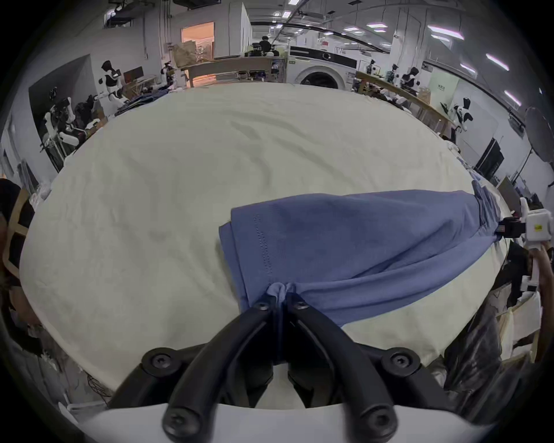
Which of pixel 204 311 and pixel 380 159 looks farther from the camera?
pixel 380 159

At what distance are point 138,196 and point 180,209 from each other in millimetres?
75

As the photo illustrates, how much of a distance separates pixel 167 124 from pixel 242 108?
0.591ft

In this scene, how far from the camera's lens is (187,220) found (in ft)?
0.464

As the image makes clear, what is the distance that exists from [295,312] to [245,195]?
11.8 centimetres

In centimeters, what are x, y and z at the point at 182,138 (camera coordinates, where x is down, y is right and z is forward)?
(-14.7, -16.5, 23.2)

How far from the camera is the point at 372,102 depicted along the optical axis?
61.5cm

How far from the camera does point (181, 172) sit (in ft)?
0.587

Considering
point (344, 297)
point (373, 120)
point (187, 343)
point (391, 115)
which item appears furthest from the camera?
point (391, 115)

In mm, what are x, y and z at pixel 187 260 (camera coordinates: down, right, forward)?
(32, -75, 121)

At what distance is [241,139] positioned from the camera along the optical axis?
0.751 ft

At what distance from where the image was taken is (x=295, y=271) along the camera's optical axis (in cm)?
13.8

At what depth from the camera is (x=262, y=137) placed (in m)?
0.235

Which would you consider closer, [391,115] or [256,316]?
[256,316]

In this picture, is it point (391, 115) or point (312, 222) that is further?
point (391, 115)

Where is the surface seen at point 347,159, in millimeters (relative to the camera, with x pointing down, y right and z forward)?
(-95, 106, 223)

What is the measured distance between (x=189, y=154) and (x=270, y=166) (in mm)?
122

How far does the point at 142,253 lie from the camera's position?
4.64 inches

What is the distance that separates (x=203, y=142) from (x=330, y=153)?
0.644 feet

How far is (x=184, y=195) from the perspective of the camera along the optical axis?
15.8 centimetres

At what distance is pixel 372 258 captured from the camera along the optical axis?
0.149 metres

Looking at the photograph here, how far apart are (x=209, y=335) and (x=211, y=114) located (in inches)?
15.52

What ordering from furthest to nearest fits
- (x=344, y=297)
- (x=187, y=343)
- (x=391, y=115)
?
(x=391, y=115) → (x=344, y=297) → (x=187, y=343)
